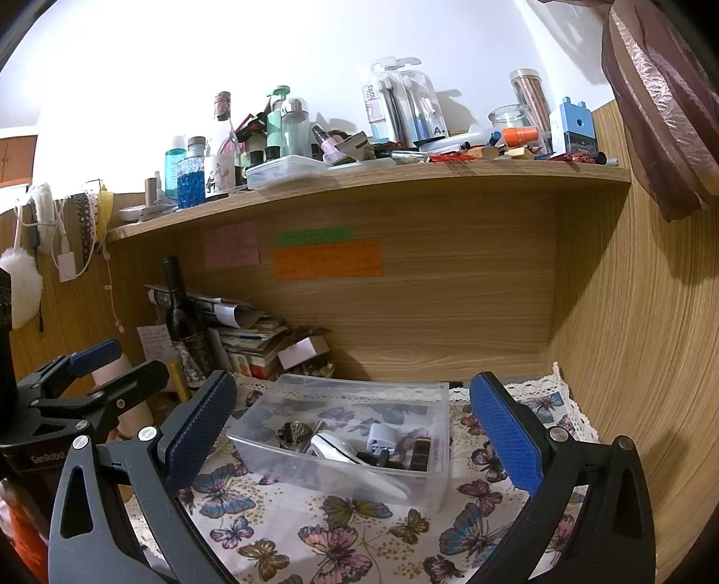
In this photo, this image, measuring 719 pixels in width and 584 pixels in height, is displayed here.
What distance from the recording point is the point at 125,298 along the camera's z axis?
0.394 meters

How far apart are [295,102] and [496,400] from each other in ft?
1.361

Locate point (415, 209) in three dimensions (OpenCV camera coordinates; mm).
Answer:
(92, -134, 436)

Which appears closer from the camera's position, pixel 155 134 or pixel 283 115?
pixel 283 115

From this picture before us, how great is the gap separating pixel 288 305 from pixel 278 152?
29.1 cm

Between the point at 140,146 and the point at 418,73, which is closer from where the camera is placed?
the point at 418,73

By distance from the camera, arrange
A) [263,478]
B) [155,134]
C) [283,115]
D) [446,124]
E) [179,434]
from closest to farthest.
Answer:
[179,434] < [263,478] < [283,115] < [446,124] < [155,134]

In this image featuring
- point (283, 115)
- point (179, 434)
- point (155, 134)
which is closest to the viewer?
point (179, 434)

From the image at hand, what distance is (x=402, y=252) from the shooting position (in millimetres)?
460

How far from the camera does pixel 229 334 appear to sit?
1.494ft

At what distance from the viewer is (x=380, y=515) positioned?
231 mm

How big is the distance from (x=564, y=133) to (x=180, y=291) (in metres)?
0.587

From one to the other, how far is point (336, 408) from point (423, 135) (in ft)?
1.496

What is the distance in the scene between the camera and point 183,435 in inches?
2.55

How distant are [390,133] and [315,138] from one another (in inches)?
4.46

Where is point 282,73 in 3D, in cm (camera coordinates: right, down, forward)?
(-15.5, -45.1, 42.8)

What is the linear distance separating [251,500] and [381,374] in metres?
0.340

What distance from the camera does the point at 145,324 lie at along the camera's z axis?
0.439 meters

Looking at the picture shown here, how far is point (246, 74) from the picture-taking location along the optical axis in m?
0.440

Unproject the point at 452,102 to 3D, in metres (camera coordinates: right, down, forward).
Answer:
(0.163, -0.329, 0.386)

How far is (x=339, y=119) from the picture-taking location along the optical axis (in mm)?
434

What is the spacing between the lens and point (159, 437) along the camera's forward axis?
0.060 meters

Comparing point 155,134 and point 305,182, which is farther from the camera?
point 155,134
